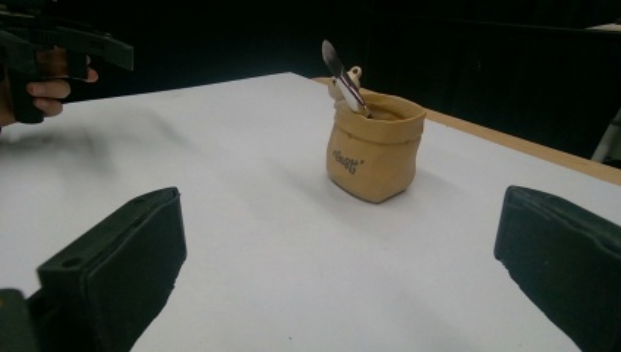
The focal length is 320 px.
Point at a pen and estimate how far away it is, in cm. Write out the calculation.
Position in the image: (341, 82)
Endpoints: (322, 44), (361, 110)
Size in the image = sqrt((361 - 322)**2 + (110 - 44)**2) = 77 px
Real size ~ 6.1 cm
Distance = focal length * real size / size in the image = 320 * 6.1 / 77 = 25.4 cm
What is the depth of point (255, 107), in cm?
50.3
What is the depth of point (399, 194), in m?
0.301
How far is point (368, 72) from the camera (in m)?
1.616
